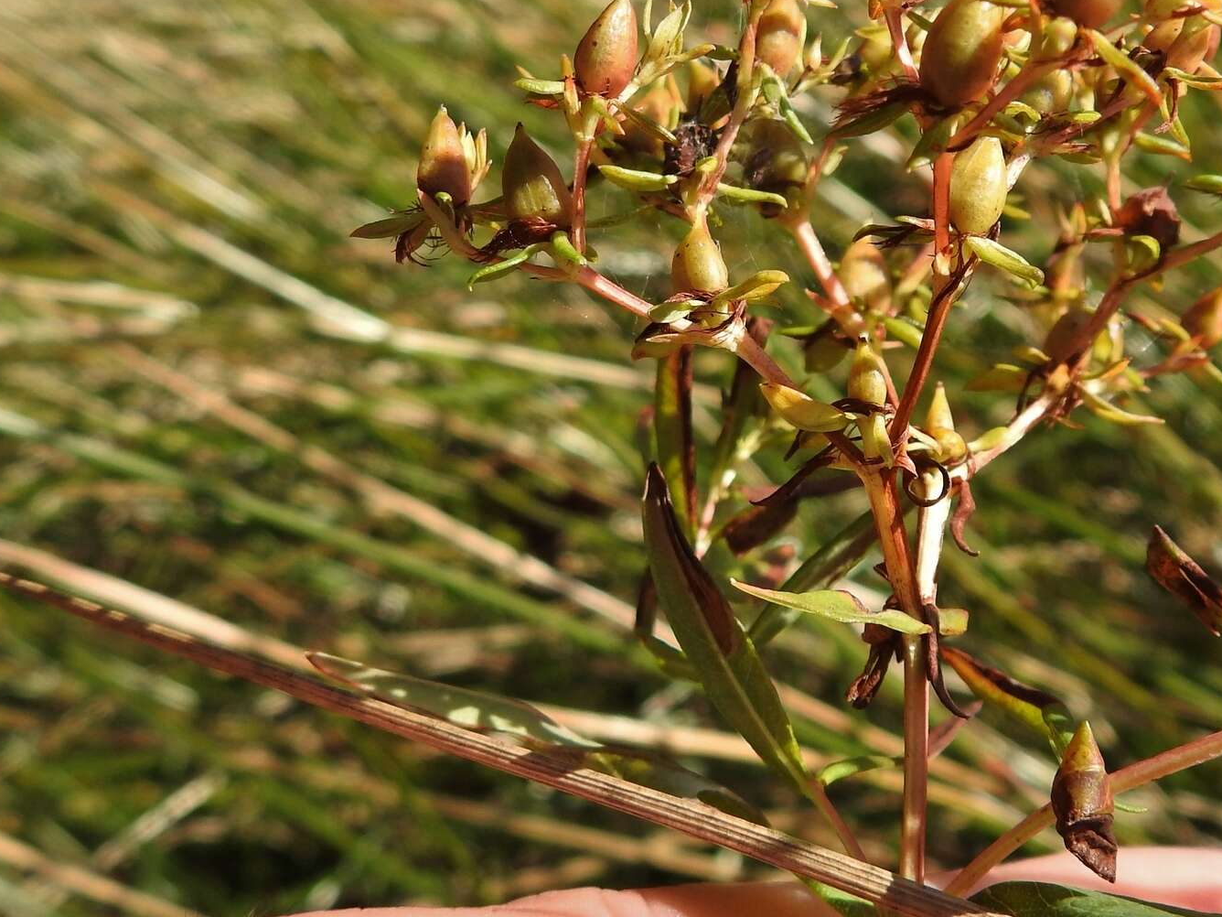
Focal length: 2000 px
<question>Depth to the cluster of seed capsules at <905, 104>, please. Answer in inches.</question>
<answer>It's about 4.2 in away.</answer>
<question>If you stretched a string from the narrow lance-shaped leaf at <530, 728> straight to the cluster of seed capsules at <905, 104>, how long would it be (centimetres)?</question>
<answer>The distance is about 5.1 cm.</answer>
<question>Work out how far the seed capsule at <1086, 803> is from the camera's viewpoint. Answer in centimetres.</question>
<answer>It's 10.9 cm away.</answer>
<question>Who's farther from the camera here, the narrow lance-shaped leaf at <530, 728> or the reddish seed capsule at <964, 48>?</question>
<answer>It would be the narrow lance-shaped leaf.</answer>
